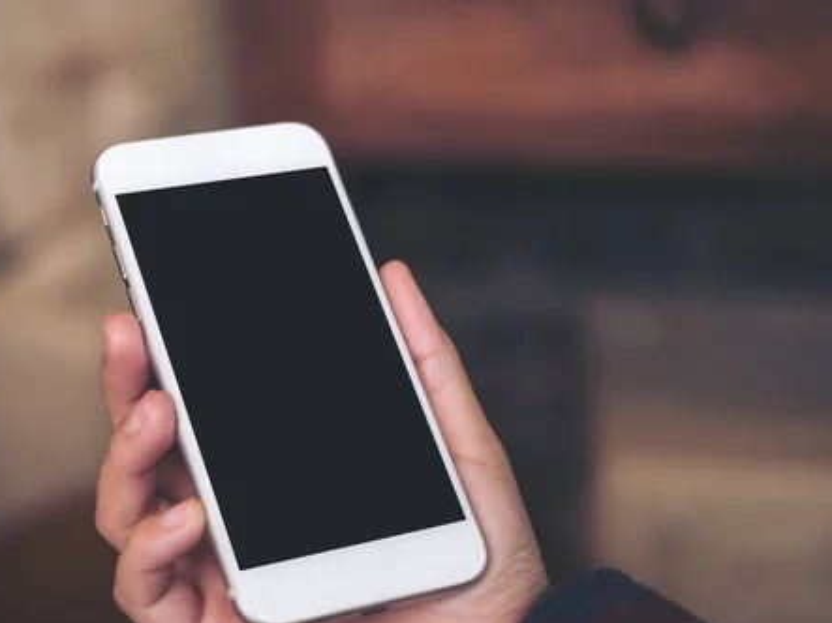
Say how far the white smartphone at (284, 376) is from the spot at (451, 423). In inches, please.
2.2 inches

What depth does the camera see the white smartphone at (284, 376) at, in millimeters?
527 millimeters

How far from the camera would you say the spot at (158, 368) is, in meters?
0.514 meters

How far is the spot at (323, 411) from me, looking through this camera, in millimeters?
527 millimeters

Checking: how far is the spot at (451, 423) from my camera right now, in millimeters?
546 millimeters

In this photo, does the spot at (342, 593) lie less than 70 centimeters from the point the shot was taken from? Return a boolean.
true

